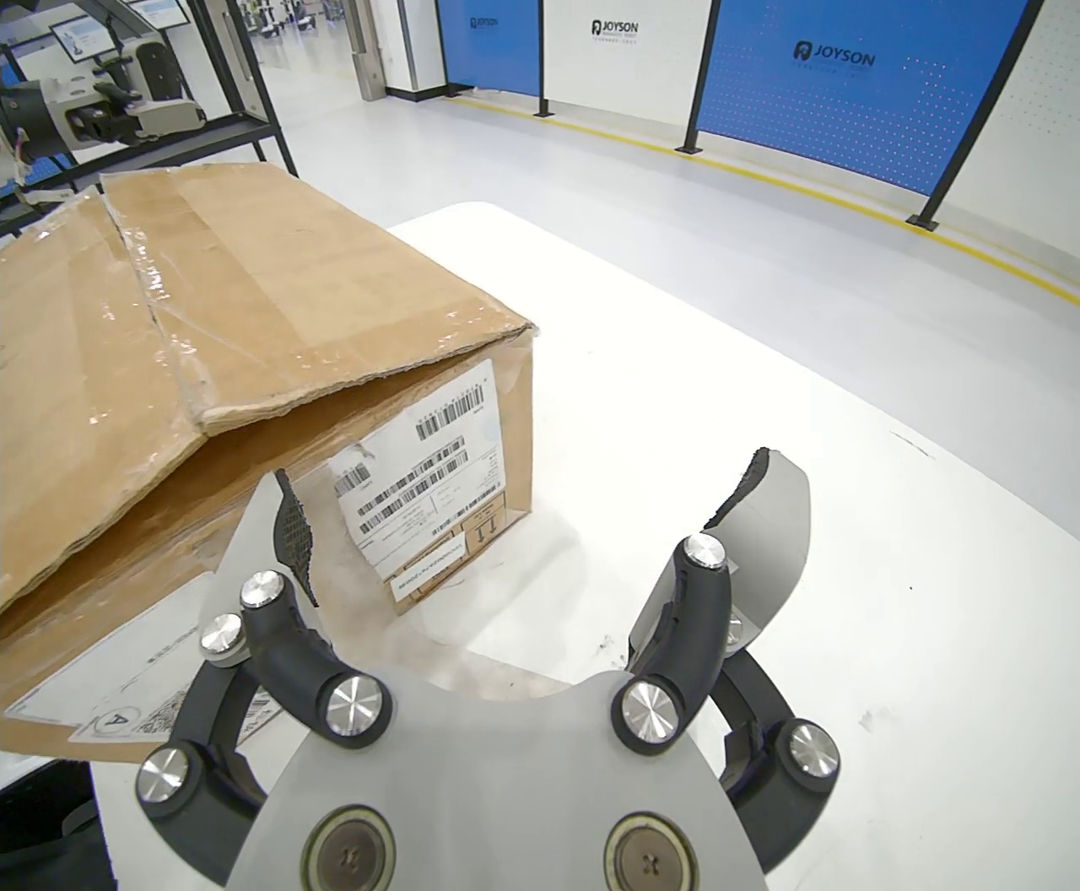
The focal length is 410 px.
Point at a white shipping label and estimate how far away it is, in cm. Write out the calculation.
Pixel: (429, 465)
Edges: (347, 525), (500, 426)
Span in the image = √((500 - 347)² + (525 - 426)²) = 182 px
Real span ≈ 7.9 cm
Depth = focal length × real span / span in the image = 410 × 7.9 / 182 = 17.8 cm
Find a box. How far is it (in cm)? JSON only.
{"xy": [200, 329], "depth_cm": 15.2}
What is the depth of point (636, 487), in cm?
29.7
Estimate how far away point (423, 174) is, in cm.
247.3
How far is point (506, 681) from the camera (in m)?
0.226
